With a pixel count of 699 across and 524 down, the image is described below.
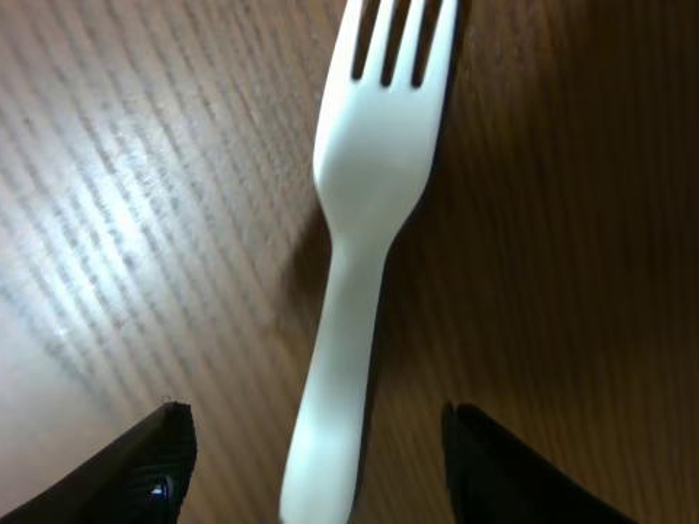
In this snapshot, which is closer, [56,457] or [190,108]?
[190,108]

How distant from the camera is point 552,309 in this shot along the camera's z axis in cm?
12.7

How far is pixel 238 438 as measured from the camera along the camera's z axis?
0.14 meters

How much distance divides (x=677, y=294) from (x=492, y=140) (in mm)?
64

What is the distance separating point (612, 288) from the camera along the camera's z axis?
125 mm

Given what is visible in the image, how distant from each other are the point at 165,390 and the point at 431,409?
79mm

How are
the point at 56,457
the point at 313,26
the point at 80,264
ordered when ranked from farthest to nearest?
the point at 56,457 > the point at 80,264 > the point at 313,26

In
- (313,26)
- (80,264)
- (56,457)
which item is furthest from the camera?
(56,457)

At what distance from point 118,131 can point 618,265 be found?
12.5 centimetres

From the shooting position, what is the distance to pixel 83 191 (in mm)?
111

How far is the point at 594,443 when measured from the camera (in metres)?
0.15

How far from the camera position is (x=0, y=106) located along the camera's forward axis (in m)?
0.10

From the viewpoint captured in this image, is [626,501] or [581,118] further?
[626,501]

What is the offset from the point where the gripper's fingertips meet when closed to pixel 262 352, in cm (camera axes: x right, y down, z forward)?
(-1.6, -0.8, 3.6)

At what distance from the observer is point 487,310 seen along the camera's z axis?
126 millimetres

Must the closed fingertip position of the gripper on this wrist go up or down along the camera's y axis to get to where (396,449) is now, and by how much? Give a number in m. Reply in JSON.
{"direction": "down", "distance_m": 0.023}

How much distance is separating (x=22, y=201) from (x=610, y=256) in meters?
0.15

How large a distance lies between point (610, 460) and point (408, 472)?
0.201 ft

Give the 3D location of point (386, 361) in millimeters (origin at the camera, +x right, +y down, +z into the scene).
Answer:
(10, 28, 132)

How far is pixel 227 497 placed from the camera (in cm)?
15.4

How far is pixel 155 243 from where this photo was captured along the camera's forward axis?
11.7 centimetres

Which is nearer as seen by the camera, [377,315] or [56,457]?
[377,315]

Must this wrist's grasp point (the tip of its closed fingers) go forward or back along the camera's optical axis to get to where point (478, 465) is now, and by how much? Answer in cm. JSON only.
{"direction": "back", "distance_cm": 1.7}

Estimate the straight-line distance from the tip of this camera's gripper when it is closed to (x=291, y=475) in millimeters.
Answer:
60

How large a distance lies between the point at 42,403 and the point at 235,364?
6.4cm

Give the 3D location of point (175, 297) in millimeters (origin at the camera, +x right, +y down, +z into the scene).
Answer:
(-47, 10, 123)

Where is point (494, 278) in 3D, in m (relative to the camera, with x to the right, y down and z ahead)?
(0.036, 0.004, 0.123)
